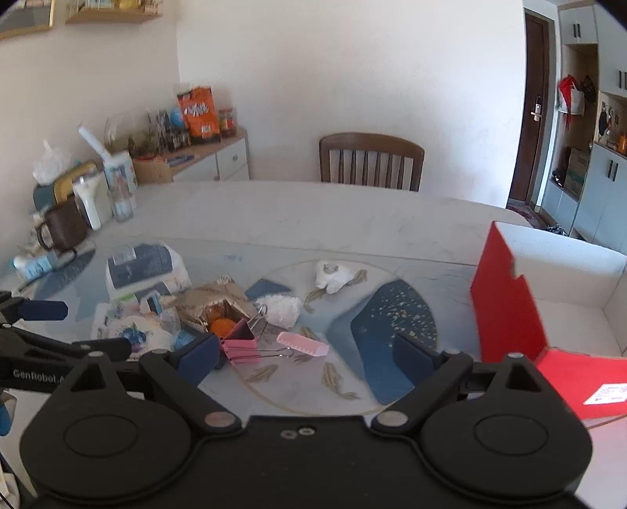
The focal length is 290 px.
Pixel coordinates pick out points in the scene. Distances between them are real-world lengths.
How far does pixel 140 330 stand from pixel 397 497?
0.298m

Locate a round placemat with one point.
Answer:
(392, 329)

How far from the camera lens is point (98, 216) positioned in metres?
0.570

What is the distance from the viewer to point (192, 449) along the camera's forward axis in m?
0.046

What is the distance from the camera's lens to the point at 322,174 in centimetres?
120.7

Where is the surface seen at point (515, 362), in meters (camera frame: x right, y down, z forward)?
(0.066, 0.030, 0.073)

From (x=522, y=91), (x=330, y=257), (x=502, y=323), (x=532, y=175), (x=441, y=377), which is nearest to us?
(x=441, y=377)

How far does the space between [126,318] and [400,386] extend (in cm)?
30.3

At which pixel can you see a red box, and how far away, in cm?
(509, 313), 21.6 cm

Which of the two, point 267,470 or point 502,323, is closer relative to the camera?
point 267,470

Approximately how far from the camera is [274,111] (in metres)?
1.159

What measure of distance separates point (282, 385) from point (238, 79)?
1318 millimetres

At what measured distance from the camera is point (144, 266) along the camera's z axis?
35.2 cm

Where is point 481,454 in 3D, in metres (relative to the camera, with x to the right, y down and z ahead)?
(0.033, 0.035, 0.040)

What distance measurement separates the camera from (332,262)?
1.402 feet

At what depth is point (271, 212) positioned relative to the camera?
578 millimetres

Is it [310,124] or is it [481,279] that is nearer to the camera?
[481,279]

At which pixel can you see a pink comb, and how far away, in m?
(302, 344), 0.297 m

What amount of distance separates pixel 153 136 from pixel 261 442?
1153 millimetres

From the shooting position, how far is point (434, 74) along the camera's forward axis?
0.892m

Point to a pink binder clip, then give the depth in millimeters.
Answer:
(241, 342), 253 millimeters
